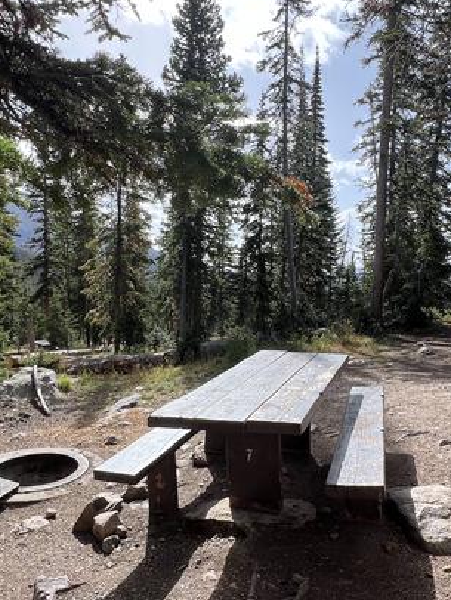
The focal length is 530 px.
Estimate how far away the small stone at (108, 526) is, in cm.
447.3
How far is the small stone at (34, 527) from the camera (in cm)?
492.6
